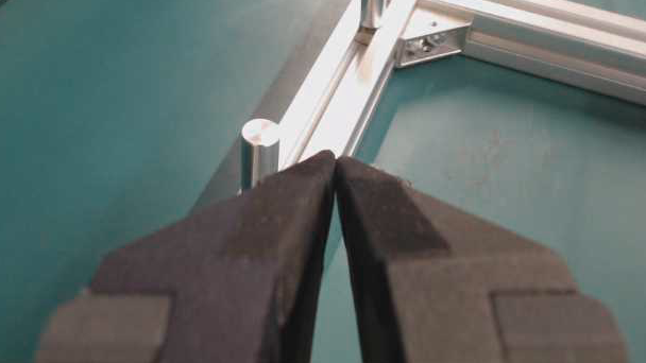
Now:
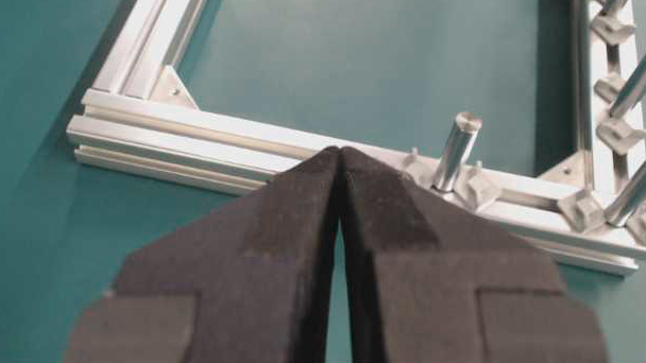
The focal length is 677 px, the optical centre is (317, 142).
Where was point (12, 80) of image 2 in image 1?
out of view
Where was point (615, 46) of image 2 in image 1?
out of view
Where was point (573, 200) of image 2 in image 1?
out of view
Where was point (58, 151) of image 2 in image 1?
out of view
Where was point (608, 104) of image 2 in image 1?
out of view
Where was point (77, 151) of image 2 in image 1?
out of view
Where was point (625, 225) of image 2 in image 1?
out of view
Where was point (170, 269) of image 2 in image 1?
on the gripper
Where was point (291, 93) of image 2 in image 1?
out of view
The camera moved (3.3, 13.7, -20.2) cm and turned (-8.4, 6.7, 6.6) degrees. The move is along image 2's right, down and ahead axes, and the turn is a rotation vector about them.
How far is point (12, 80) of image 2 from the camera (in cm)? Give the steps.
Same point in image 1: out of view, so can't triangulate
Depth ≈ 38.9 cm
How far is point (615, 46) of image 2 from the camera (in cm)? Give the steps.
Same point in image 1: out of view, so can't triangulate
Depth ≈ 40.7 cm
